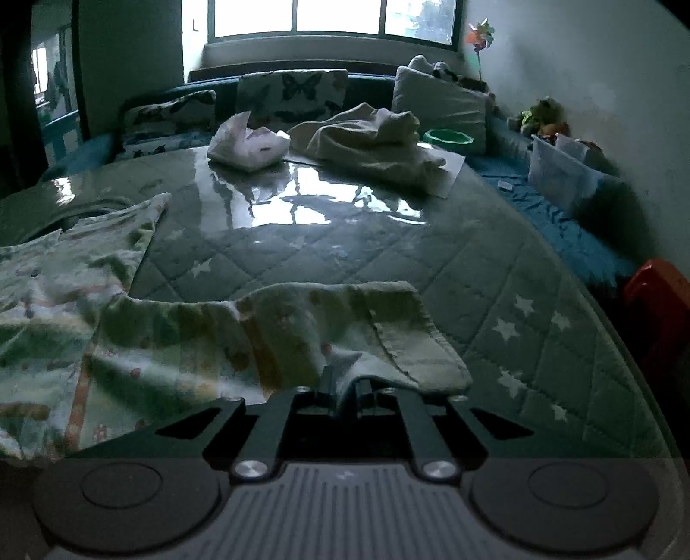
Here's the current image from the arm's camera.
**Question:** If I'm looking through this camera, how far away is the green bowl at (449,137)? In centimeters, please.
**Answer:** 148 centimeters

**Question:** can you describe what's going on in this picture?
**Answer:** a black gripper is over a big shiny table in a dim room, with its jaws at a light patterned cloth. more fabric and a pale plastic bag sit further back on the table. behind it there's a sofa with cushions under a bright window, and some toys off to the right.

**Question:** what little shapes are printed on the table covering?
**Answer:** white stars

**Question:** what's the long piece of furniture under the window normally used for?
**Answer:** sitting or lounging on

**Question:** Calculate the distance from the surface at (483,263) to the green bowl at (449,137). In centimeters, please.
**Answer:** 152 centimeters

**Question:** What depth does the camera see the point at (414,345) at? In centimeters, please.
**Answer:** 18 centimeters

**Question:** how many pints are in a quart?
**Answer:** there are 2 pints in a quart.

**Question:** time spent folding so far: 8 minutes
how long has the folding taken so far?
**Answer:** it's taken 8 minutes so far.

